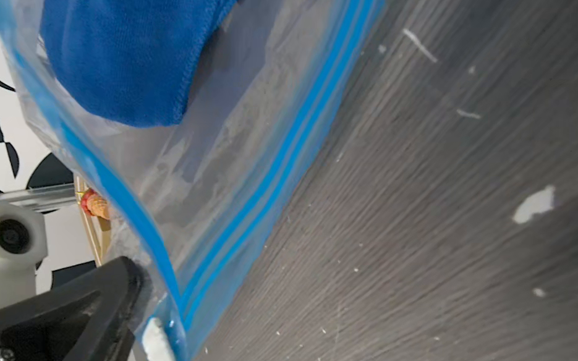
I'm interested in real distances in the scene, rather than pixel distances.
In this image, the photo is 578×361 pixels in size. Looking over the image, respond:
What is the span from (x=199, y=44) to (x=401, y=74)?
10.9cm

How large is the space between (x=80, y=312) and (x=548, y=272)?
0.170 meters

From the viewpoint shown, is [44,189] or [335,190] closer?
[335,190]

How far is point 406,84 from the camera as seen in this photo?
0.141 m

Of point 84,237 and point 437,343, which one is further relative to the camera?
point 84,237

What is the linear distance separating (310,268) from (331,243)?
0.98 inches

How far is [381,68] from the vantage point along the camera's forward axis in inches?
5.86

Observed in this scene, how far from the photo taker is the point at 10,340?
166mm

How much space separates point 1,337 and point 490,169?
19.1 cm

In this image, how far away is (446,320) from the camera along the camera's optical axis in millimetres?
139

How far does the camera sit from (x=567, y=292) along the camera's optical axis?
0.345 feet

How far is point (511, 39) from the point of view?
4.35 inches

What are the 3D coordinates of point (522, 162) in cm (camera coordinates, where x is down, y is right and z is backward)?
(-0.4, 6.2, -11.1)

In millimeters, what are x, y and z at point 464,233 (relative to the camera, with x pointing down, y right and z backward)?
(16, 55, -129)

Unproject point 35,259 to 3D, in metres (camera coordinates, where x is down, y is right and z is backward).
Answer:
(0.041, -0.136, -0.221)

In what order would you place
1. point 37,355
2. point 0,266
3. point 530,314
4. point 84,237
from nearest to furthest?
1. point 530,314
2. point 37,355
3. point 0,266
4. point 84,237

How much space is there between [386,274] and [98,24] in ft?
0.574

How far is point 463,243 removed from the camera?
0.130m

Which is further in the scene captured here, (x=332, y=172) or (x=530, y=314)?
(x=332, y=172)

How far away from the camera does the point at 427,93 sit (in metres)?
0.134

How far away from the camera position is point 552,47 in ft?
0.337

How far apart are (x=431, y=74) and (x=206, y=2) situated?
4.43 inches

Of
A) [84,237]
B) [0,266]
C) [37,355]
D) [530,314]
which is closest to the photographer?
[530,314]
